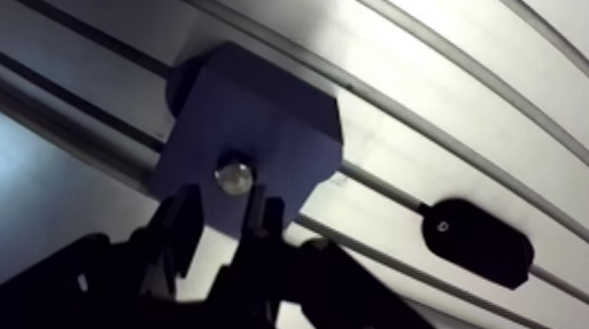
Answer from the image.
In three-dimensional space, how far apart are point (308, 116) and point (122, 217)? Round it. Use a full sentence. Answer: A straight line from point (308, 116) to point (122, 217) would be 17 centimeters long.
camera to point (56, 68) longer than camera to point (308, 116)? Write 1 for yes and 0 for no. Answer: 1
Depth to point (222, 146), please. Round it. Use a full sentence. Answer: As far as I can tell, point (222, 146) is 21 centimeters from the camera.
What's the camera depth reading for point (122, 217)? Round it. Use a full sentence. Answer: The depth at point (122, 217) is 30 centimeters.
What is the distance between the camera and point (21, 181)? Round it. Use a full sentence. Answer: The distance between the camera and point (21, 181) comes out to 29 centimeters.
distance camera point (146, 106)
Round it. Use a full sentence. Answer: Along the camera's viewing axis, point (146, 106) is 27 centimeters out.
